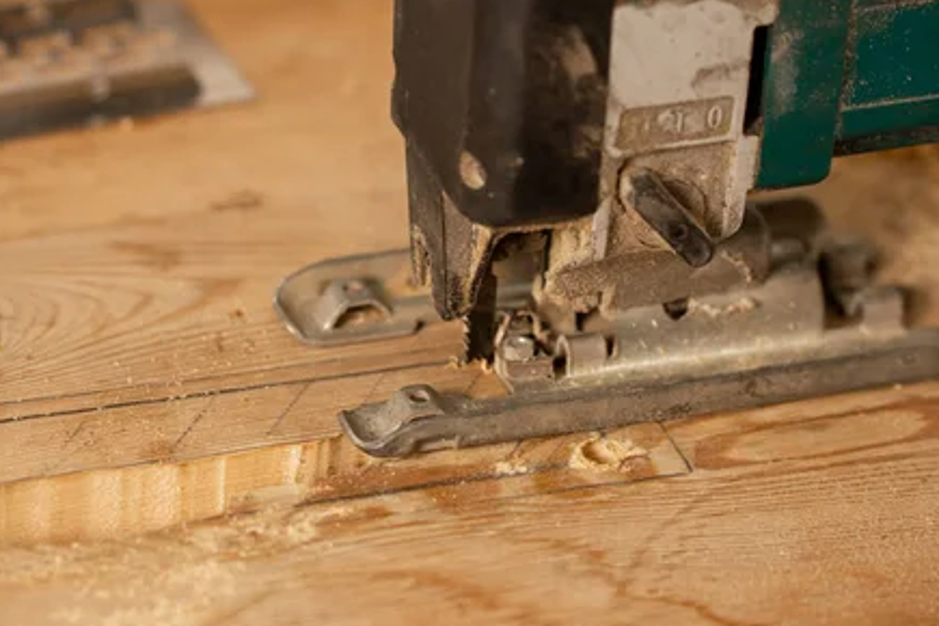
the saw blade at (482,324) depth value (cm): 56
